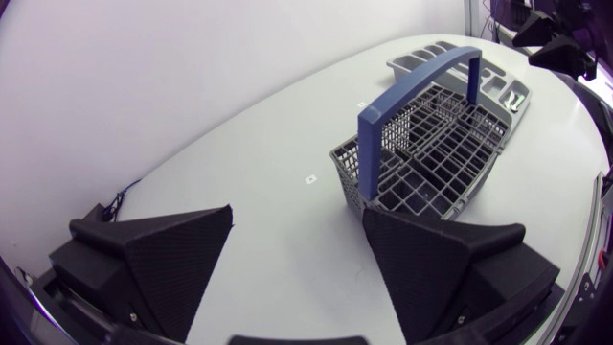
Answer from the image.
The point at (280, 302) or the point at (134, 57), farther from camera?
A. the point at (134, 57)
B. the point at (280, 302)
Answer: A
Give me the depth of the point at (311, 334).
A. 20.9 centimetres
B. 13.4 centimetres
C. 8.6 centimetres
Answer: A
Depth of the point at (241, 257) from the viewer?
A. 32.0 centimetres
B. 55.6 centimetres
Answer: A
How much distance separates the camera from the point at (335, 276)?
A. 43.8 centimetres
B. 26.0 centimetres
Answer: B
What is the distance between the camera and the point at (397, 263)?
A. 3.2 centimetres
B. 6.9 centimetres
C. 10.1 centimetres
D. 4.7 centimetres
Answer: B
